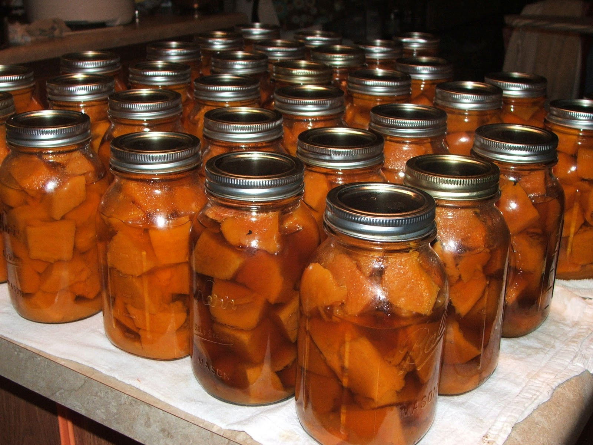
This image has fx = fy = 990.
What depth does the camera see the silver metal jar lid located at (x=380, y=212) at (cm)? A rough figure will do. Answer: Roughly 65 cm from the viewpoint.
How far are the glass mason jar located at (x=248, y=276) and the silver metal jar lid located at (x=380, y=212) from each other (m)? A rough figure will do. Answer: It comes to 0.11 m.
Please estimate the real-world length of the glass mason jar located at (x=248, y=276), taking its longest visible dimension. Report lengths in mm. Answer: It's about 179 mm long.
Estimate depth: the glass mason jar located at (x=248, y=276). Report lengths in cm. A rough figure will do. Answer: 69 cm from the camera.
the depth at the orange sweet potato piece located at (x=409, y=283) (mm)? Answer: It's roughly 651 mm from the lens.
